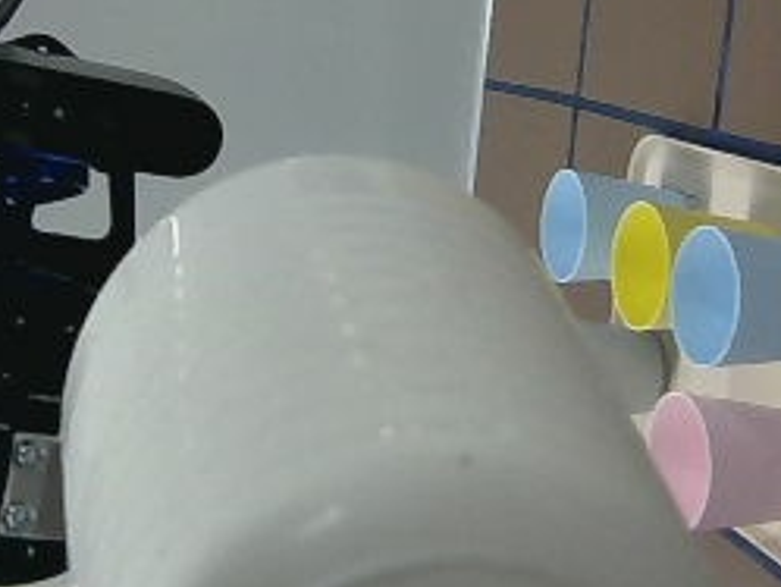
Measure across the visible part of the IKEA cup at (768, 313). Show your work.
Actual size ≈ 6.4 cm
Endpoints: (768, 236), (768, 359)
Size in pixels = 359 - 236 = 123 px
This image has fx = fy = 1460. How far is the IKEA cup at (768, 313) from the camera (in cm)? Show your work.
Depth = focal length × actual size / size in pixels = 1460 × 6.4 / 123 = 76.0 cm
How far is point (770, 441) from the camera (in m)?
0.777
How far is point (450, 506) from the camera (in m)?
0.126
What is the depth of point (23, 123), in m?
0.329
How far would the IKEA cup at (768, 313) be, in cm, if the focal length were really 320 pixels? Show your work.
Depth = focal length × actual size / size in pixels = 320 × 6.4 / 123 = 16.7 cm
